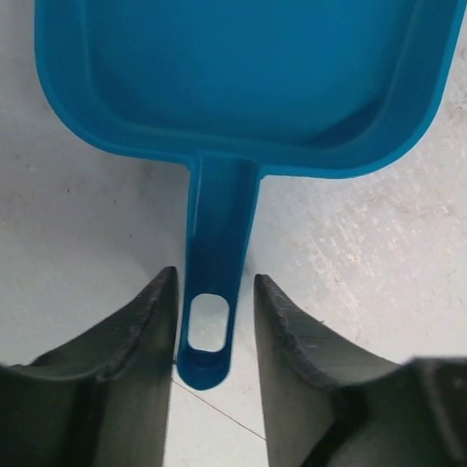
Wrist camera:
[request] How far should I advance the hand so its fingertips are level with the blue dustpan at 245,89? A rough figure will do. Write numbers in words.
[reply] four centimetres
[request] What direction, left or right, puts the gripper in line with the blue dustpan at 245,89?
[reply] right
